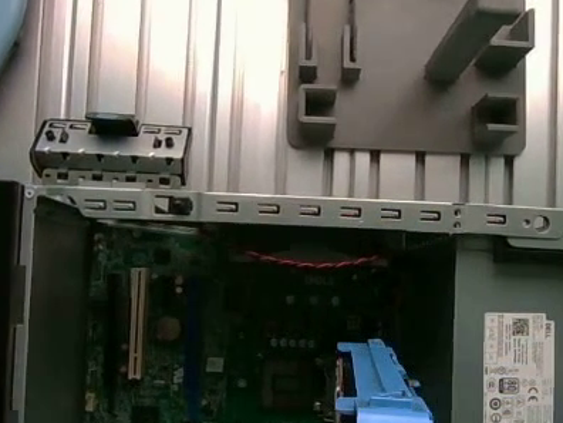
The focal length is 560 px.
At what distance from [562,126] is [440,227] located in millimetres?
263

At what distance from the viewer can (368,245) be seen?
1.040 ft

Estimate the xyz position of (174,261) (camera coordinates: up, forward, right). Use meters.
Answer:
(-0.040, 0.458, -0.084)

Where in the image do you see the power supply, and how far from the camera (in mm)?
(516, 380), 305 mm

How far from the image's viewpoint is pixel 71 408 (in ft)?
1.41

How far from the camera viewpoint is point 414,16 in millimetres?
492

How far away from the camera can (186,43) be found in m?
0.50

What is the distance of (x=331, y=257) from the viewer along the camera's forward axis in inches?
12.27

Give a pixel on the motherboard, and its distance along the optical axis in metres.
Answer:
(248, 380), 0.445 metres

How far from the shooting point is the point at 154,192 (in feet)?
1.01

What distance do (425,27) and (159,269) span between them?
30.4 cm

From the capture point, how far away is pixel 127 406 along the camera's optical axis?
445mm

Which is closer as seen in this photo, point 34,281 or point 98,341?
point 34,281

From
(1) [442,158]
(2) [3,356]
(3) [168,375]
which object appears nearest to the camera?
(2) [3,356]

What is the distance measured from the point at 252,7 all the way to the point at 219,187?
15.8 centimetres

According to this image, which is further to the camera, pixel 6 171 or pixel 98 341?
pixel 6 171

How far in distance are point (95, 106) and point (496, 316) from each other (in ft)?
1.20

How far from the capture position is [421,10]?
0.49 meters

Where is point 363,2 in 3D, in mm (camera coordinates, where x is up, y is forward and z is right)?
(180, 494, 72)
